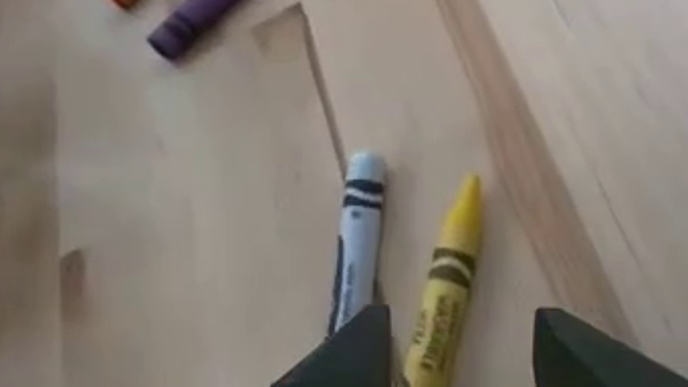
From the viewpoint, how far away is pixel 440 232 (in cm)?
13.2

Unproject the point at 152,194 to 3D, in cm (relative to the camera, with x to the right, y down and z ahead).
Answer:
(-5.1, 0.1, 18.1)

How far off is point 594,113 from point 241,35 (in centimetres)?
10.3

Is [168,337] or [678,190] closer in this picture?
[678,190]

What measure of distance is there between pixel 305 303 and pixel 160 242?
1.89 inches

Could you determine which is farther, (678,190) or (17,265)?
(17,265)

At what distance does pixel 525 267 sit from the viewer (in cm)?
12.6

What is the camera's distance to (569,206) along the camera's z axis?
127 millimetres

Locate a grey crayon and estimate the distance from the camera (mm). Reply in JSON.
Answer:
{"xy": [356, 236], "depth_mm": 140}

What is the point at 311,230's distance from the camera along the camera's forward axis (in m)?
0.152

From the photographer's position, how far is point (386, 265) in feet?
0.460

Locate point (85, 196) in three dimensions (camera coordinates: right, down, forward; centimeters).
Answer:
(-7.2, 0.1, 19.2)

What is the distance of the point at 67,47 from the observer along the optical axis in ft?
0.741

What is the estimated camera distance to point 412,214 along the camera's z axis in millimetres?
142

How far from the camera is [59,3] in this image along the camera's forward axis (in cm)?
24.0

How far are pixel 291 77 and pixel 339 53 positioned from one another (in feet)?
0.048

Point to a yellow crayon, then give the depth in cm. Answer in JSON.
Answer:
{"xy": [430, 337], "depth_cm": 12.3}

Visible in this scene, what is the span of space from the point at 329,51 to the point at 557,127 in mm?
66

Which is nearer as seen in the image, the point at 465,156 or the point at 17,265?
the point at 465,156
